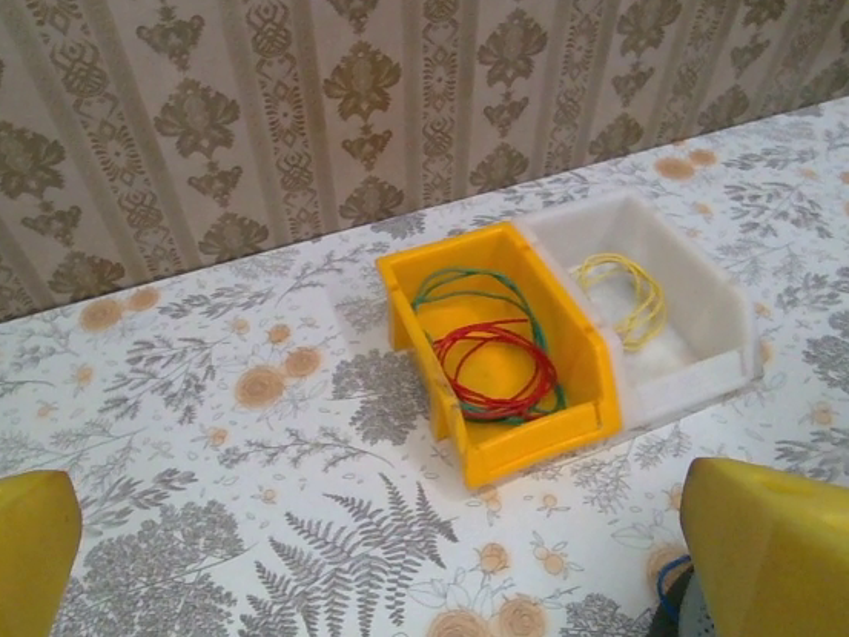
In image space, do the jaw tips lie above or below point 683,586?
above
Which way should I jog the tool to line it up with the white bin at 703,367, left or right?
right
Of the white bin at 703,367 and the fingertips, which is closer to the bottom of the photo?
the fingertips
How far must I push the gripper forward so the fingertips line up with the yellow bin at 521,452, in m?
0.244
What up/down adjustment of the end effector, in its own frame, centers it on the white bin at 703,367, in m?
down 0.178
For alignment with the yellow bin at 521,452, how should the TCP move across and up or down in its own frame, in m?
right 0.105, then down 0.214
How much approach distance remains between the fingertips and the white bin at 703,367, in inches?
11.5
